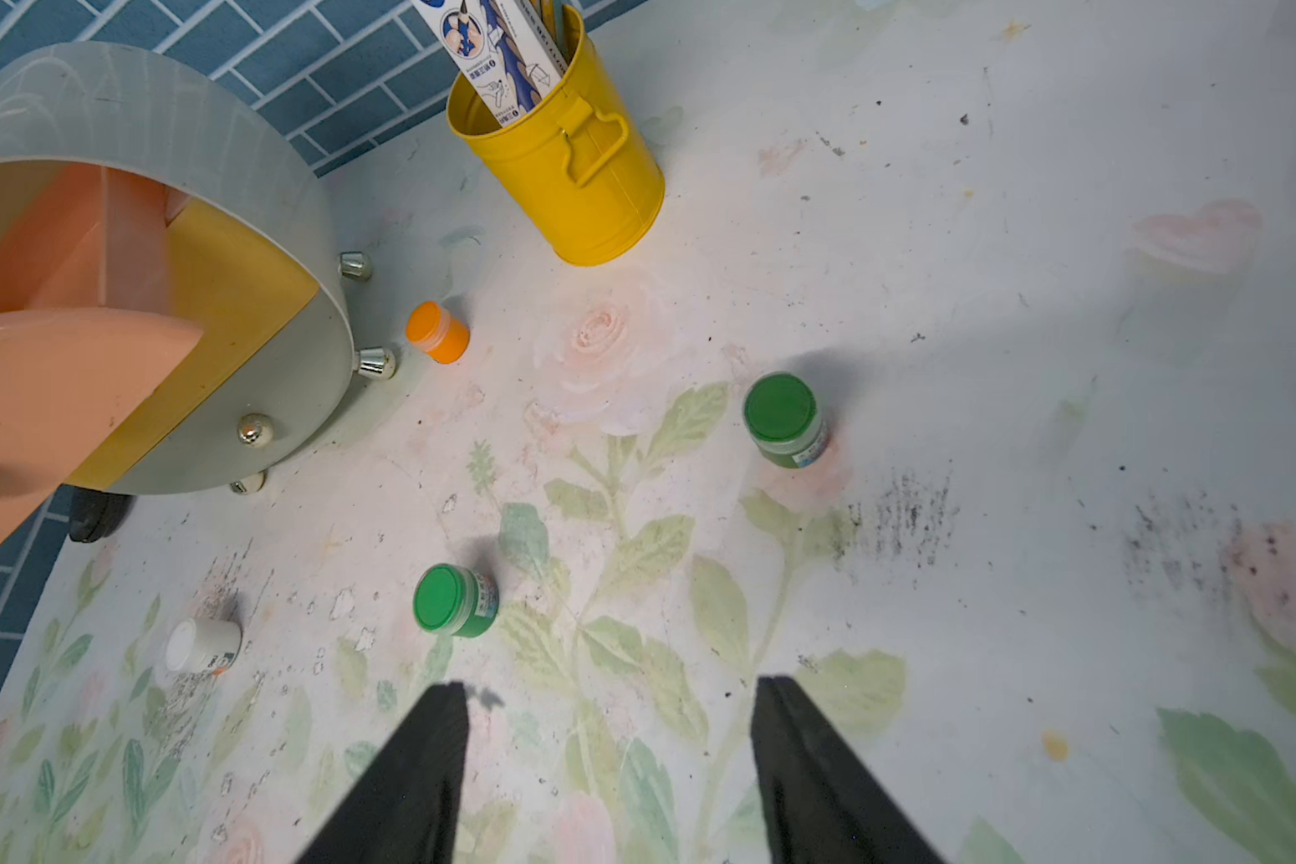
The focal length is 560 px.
Query: Before I go further, how long is the green-lidded can seen at (455, 597)? Round it.
Result: around 5 centimeters
